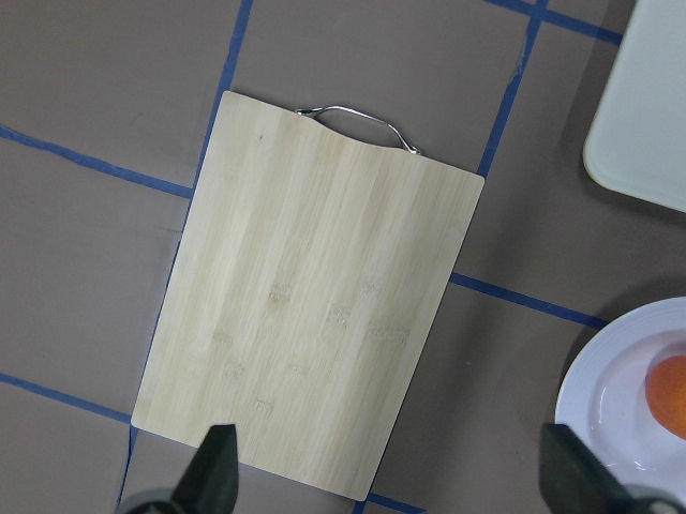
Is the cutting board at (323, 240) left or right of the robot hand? left
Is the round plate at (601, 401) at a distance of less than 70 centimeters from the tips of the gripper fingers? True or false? true
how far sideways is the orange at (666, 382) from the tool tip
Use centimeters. 25.8 centimeters right
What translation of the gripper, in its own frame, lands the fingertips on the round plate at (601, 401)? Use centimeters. 22.2 centimeters right, 10.8 centimeters down and 29.1 centimeters forward
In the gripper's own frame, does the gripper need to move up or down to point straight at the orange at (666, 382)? down
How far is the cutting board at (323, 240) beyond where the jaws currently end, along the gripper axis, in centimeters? 30.0 centimeters
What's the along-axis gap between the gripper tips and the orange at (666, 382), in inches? 10.1 inches
